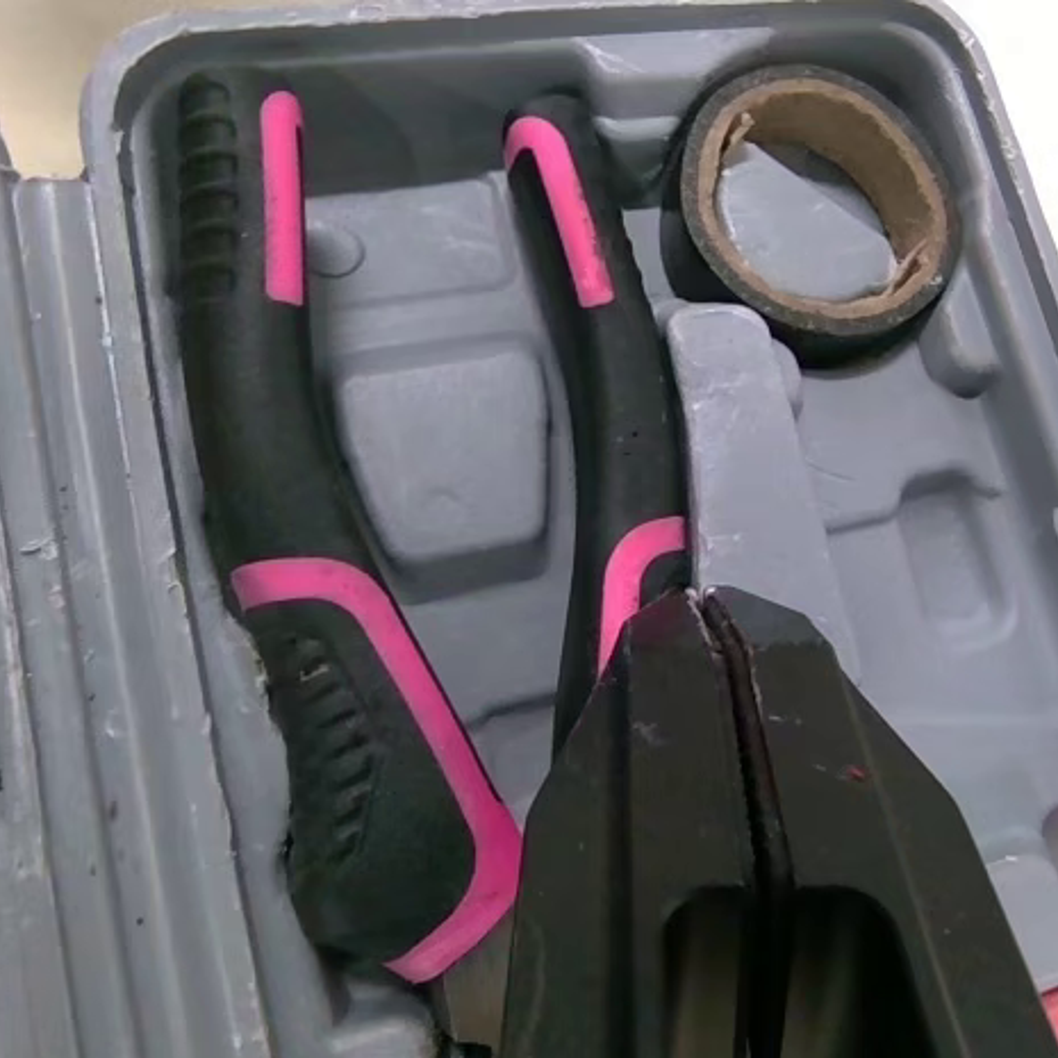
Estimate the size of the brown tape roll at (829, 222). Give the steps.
Physical span ≈ 4.1 cm
Opposite edges: (724, 86), (905, 320)
Span in pixels = √((905 − 724)² + (320 − 86)²) = 296 px
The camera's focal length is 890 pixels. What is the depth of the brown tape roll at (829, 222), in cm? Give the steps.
Depth = focal length × physical span / span in pixels = 890 × 4.1 / 296 = 12.3 cm
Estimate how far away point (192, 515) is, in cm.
10.0
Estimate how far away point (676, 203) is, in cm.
12.1
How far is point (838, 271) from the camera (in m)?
0.126
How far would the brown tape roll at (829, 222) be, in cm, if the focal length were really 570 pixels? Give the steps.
Depth = focal length × physical span / span in pixels = 570 × 4.1 / 296 = 7.9 cm
